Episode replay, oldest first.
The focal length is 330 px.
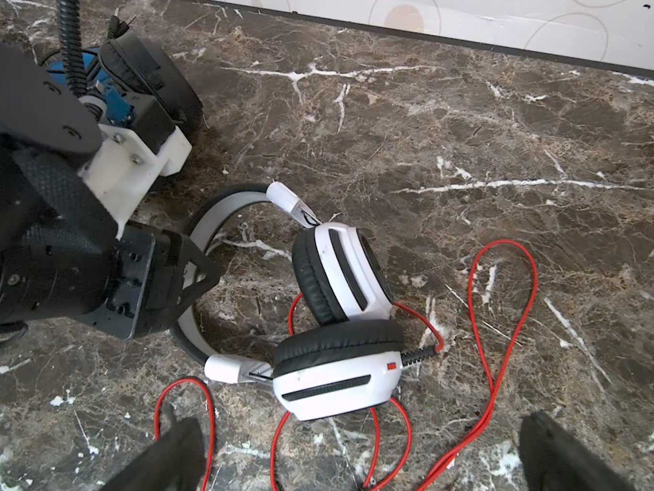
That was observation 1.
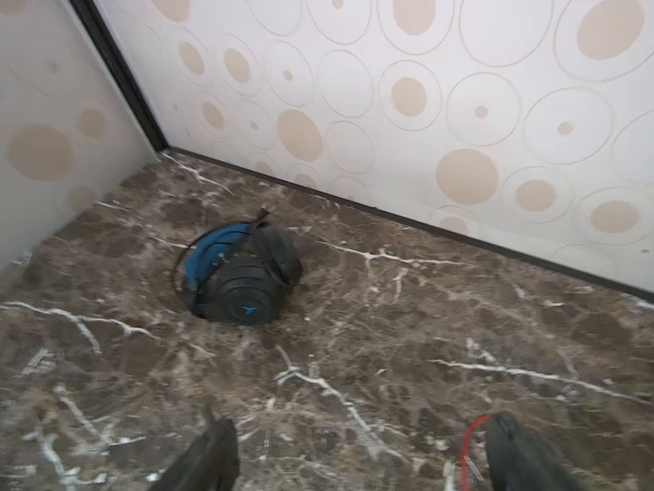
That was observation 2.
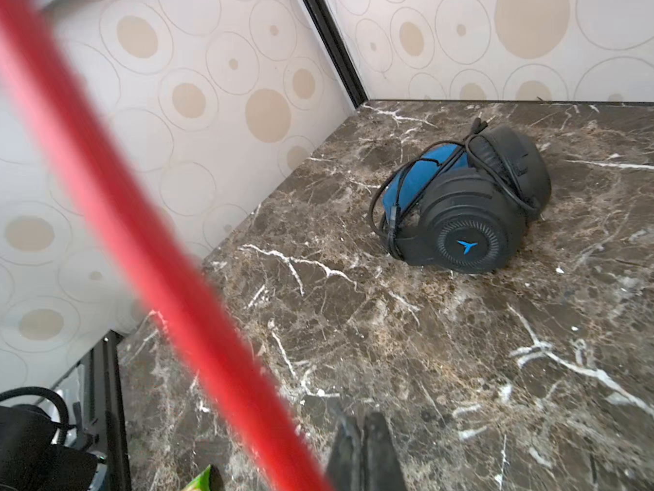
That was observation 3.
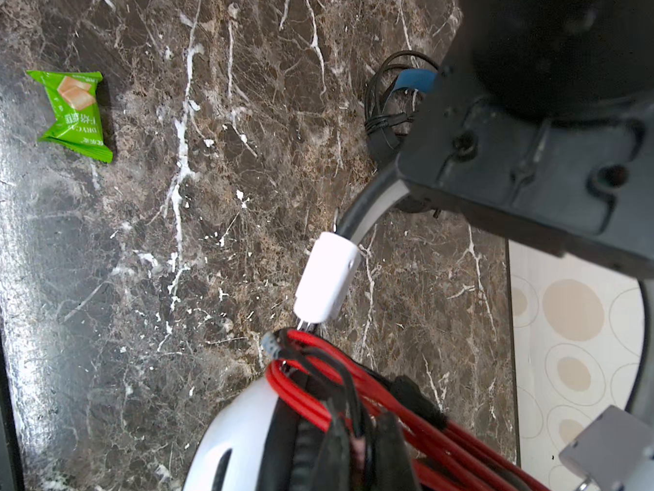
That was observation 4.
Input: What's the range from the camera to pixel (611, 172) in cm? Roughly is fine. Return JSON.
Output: {"result_cm": 6}
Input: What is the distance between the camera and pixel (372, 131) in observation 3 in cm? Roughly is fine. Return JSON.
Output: {"result_cm": 66}
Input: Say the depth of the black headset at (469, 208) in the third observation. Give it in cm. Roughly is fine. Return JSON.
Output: {"result_cm": 28}
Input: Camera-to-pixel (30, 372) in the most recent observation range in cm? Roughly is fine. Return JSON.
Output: {"result_cm": 34}
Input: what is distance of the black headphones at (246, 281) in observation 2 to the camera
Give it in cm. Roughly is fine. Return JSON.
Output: {"result_cm": 46}
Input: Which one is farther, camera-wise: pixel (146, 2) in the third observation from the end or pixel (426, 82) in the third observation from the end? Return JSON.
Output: {"result": "pixel (146, 2) in the third observation from the end"}
